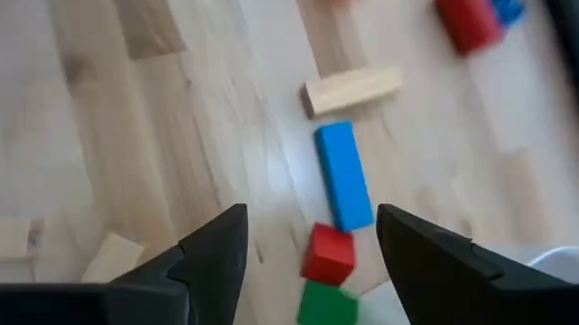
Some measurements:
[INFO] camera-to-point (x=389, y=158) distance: 24.3 cm
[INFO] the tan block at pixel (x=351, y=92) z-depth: 22.6 cm
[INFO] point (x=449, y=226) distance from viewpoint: 24.5 cm
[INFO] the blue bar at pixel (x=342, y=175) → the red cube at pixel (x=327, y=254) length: 5.4 cm
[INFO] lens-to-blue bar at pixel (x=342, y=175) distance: 21.8 cm
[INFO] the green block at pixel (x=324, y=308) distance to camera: 20.6 cm
